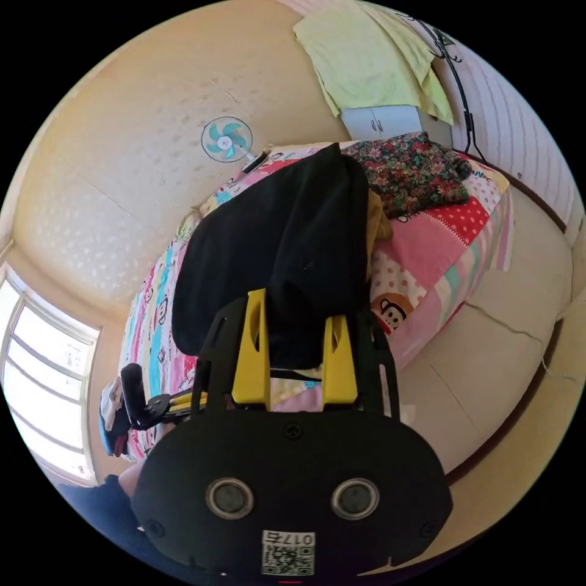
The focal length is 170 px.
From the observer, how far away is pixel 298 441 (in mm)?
41
